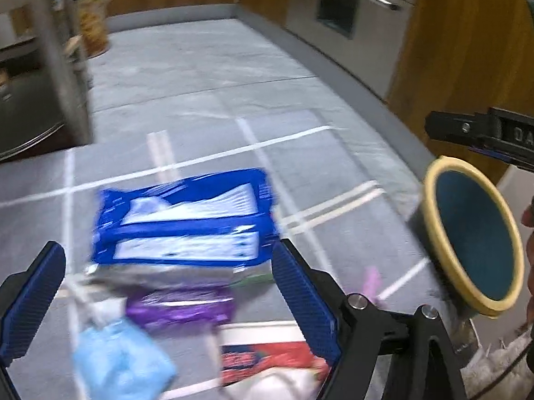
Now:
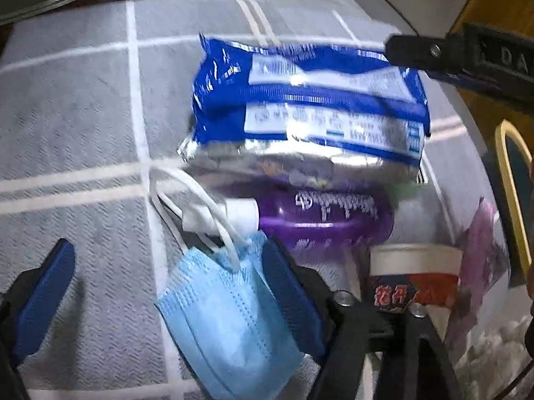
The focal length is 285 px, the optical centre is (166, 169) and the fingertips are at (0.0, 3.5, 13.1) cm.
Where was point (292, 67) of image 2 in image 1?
[157, 205]
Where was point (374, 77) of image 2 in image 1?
[224, 198]
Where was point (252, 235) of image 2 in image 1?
[120, 320]
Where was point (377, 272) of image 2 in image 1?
[228, 343]
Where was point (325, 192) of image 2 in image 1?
[174, 291]
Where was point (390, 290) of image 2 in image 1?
[238, 355]
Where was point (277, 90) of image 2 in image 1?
[139, 227]
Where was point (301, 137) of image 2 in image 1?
[148, 259]
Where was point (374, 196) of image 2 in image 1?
[214, 291]
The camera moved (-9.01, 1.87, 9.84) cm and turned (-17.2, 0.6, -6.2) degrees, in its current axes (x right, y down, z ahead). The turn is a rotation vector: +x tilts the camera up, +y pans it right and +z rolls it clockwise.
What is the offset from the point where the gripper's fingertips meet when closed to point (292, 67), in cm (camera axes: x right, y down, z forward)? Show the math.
Match in image 1: (157, 205)
Lens distortion: too large to triangulate
Estimated depth ≈ 15.7 cm
Right of the camera ≈ 7.9 cm
Down from the camera ≈ -6.4 cm
Offset = (right, down, depth) - fingertips = (7.9, -6.4, 15.7) - (0.0, 3.5, 13.1) = (7.9, -9.9, 2.6) cm
Would closing now pinch that exact spot? no
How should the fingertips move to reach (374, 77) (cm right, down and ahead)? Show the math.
Match in image 1: (224, 198)
Lens distortion: too large to triangulate
Estimated depth ≈ 13.9 cm
Right of the camera ≈ 13.3 cm
Down from the camera ≈ -5.9 cm
Offset = (right, down, depth) - fingertips = (13.3, -5.9, 13.9) - (0.0, 3.5, 13.1) = (13.3, -9.4, 0.8) cm
Would closing now pinch that exact spot? no
